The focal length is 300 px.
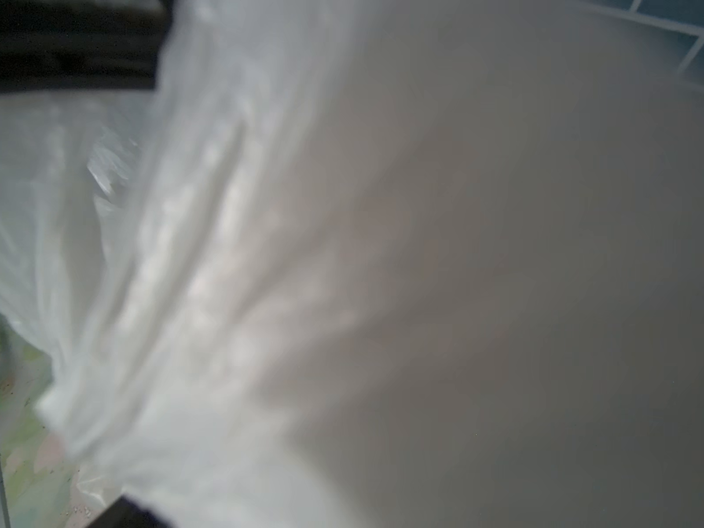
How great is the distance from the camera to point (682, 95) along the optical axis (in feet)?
1.049

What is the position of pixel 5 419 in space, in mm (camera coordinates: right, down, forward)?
(-385, 161, 316)

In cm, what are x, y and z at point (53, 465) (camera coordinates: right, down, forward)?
(-29.7, 18.7, 28.1)

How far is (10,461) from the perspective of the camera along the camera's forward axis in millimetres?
292

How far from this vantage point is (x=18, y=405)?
319mm

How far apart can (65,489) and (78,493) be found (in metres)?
0.017

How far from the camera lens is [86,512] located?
0.255 m

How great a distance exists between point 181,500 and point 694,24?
48.9cm

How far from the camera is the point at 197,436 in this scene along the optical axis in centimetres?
10.9

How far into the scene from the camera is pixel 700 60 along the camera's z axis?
0.296 meters

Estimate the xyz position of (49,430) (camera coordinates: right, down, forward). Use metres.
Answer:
(-0.317, 0.162, 0.298)

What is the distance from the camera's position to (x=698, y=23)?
0.924ft

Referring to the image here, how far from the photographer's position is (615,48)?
1.106ft

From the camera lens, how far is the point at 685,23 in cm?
28.7
